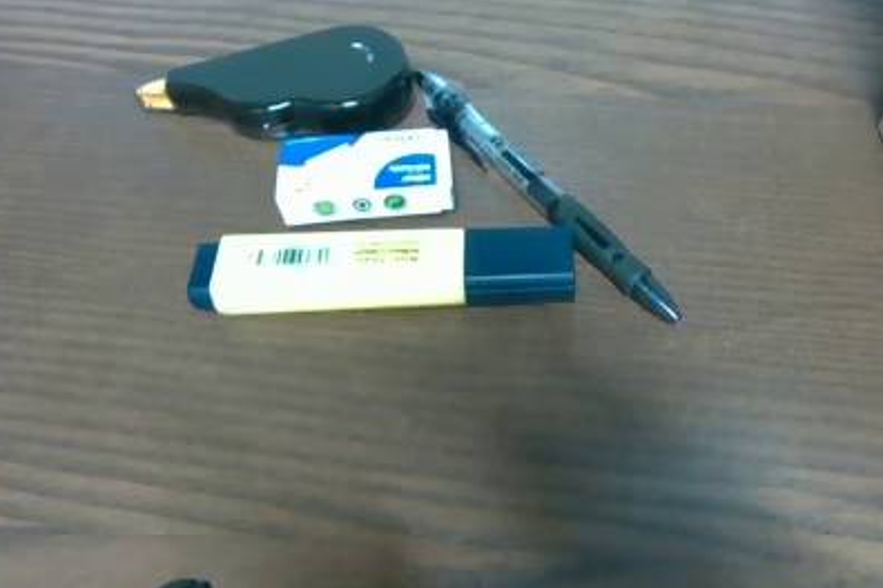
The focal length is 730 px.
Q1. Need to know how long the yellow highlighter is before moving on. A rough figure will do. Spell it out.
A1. eleven centimetres

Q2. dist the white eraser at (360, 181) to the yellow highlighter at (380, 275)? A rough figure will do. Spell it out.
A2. four centimetres

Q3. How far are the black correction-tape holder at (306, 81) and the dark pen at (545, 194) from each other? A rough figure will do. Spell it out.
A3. ten centimetres

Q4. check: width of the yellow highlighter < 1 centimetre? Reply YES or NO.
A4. NO

